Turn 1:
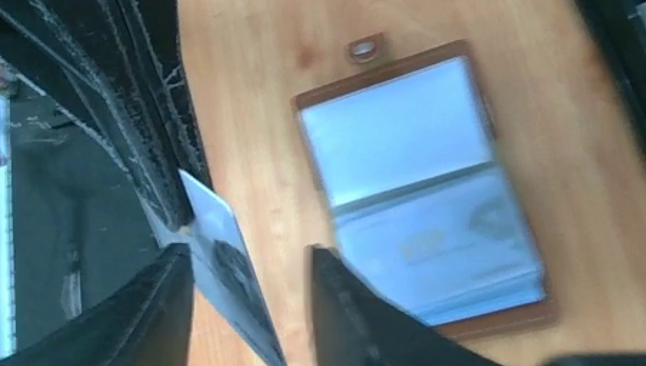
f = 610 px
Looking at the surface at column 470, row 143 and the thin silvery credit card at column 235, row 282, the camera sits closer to the thin silvery credit card at column 235, row 282.
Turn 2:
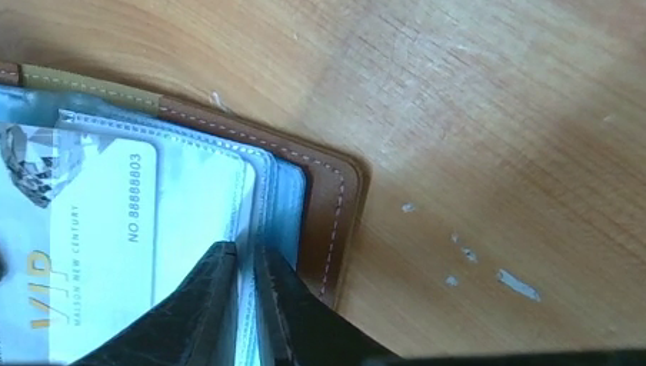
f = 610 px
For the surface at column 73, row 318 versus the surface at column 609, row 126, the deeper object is the surface at column 73, row 318.
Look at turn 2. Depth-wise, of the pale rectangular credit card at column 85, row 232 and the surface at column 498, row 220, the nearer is the surface at column 498, row 220.
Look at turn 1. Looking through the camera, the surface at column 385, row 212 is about 34.7 cm away.
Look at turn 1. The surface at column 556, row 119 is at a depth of 34.5 cm.
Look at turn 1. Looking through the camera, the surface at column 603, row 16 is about 31.5 cm away.
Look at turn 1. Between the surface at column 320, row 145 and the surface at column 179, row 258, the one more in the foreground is the surface at column 179, row 258.
